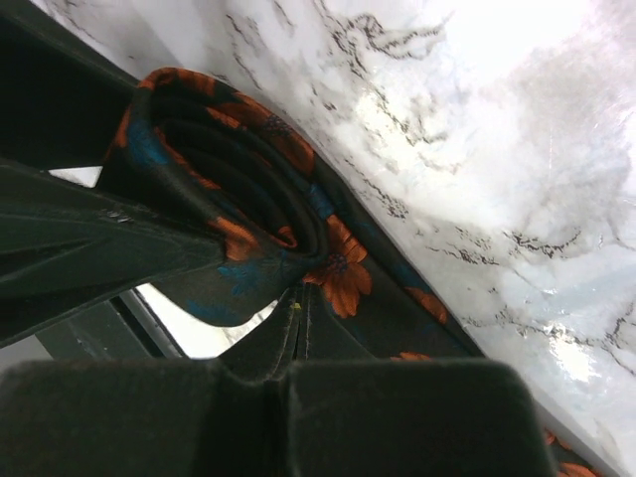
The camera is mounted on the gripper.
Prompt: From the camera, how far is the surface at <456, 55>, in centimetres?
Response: It's 11.9 cm away.

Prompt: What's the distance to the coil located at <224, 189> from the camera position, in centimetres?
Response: Around 13.3 cm.

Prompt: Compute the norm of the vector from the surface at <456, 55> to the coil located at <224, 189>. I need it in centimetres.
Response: Around 8.5 cm, point to point.

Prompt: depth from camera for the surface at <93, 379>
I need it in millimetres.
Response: Somewhere near 33 mm.

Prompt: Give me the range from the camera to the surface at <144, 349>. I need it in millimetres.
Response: That's 270 mm.

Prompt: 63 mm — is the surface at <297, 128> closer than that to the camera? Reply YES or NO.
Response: NO.

